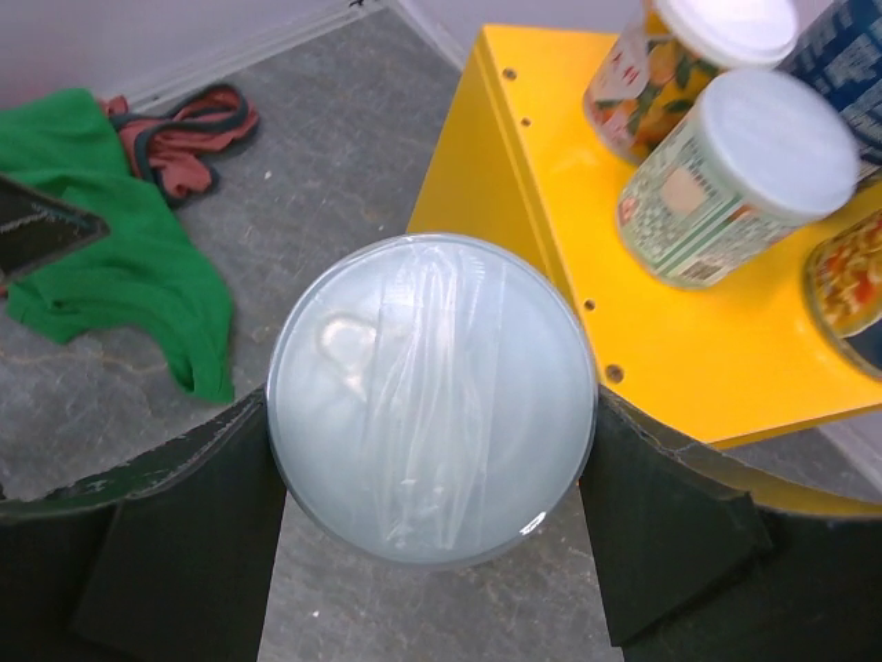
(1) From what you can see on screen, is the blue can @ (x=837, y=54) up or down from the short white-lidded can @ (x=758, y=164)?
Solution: up
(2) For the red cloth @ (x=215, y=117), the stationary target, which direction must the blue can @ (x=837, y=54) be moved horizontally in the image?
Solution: left
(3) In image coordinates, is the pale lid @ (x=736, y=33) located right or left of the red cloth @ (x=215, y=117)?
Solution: right
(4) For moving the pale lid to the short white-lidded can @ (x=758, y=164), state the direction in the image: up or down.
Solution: down
